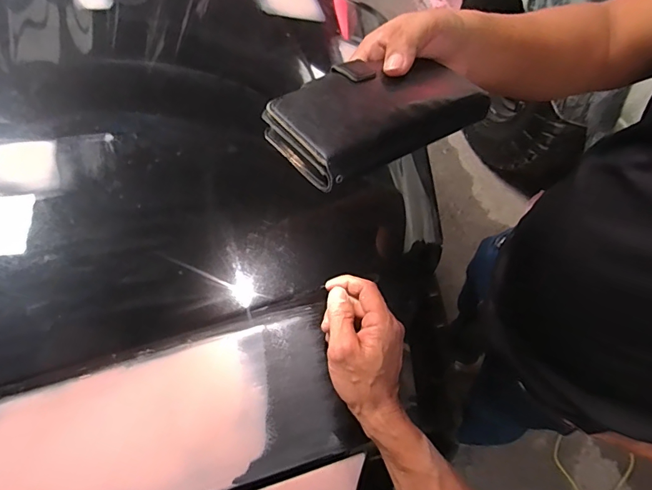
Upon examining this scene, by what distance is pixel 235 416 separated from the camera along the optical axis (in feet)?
1.228

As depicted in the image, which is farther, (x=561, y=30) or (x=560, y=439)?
(x=560, y=439)

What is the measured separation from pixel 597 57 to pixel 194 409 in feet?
1.778

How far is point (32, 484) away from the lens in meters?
0.317

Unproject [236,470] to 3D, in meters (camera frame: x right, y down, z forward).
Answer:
(-0.076, 0.191, 0.359)

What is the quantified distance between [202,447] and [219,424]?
0.070 ft

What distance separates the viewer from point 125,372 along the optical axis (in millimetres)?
360

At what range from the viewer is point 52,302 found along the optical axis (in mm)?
360

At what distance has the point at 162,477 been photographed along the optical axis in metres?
0.340

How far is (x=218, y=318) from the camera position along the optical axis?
39.9 centimetres

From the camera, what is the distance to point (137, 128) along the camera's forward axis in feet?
1.495

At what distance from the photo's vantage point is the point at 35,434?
0.328 meters

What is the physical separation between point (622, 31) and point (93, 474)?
2.107 feet

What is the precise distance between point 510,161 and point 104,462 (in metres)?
1.681

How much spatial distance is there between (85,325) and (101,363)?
3.5cm

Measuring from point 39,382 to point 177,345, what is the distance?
105 millimetres

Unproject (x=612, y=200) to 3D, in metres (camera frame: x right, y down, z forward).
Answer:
(0.301, -0.047, 0.446)

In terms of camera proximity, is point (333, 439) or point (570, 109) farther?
point (570, 109)

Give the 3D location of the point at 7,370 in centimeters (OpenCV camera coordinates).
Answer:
(-24.6, 9.7, 32.8)

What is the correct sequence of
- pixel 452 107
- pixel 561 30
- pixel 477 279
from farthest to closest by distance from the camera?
pixel 477 279, pixel 561 30, pixel 452 107

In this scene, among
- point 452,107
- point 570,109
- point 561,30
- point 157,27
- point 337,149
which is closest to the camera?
point 337,149

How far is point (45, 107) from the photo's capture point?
439 mm

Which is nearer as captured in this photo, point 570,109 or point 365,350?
point 365,350
